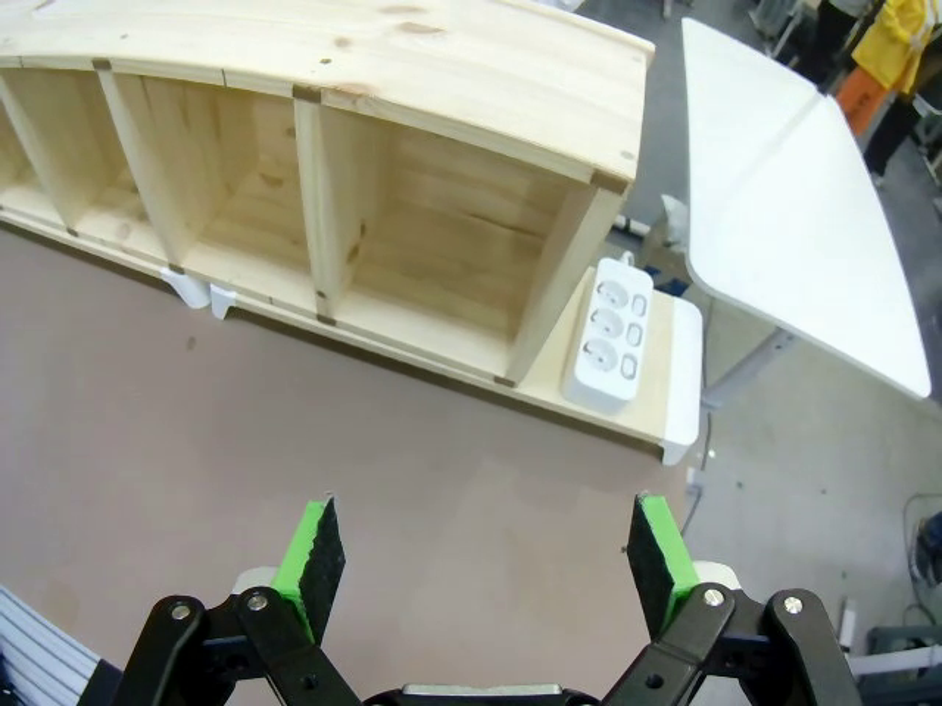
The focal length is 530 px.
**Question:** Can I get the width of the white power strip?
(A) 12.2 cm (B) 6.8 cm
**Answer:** (B) 6.8 cm

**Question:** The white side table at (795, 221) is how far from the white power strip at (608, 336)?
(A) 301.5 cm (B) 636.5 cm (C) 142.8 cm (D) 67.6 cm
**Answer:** (D) 67.6 cm

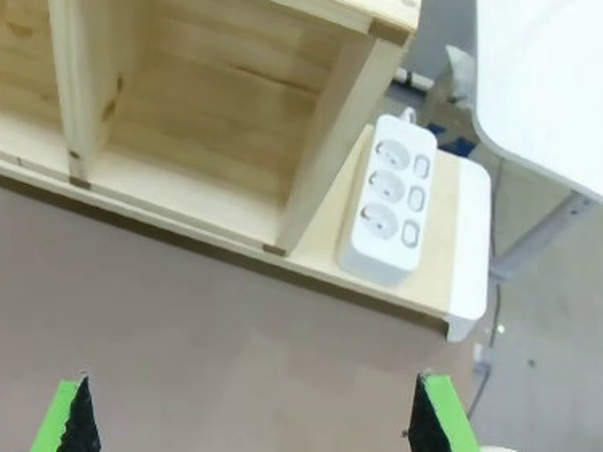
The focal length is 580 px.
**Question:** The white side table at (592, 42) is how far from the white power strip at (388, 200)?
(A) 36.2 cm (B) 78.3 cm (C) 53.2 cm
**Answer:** (B) 78.3 cm

